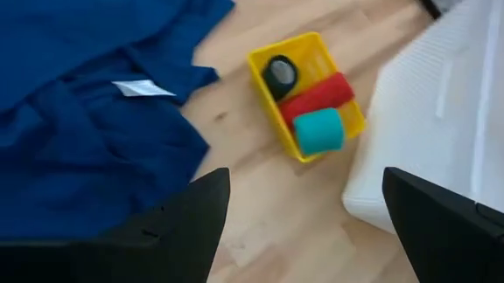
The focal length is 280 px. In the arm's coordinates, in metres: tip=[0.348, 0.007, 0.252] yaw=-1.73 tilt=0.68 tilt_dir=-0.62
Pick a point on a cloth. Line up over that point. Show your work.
Cloth: at (103, 150)
Spot straight below the gripper: (218, 194)
Offset right in the picture ≈ -0.119 m
Offset up in the picture ≈ 0.039 m
Picture right, in the arm's axes = (cos(yaw), sin(yaw)) = (cos(-1.73), sin(-1.73)) = (-0.159, -0.987)
Picture up, in the arm's axes = (-sin(yaw), cos(yaw)) = (0.987, -0.159)
Move = offset right × picture right + offset up × picture up = -0.119 × (-0.159, -0.987) + 0.039 × (0.987, -0.159) = (0.057, 0.111) m
Target = tip + move = (0.348, 0.007) + (0.057, 0.111) = (0.405, 0.118) m
Distance to move = √(0.057² + 0.111²) = 0.125 m
Lined up before moving (within 0.02 m)? 0.125 ≥ 0.02, so no
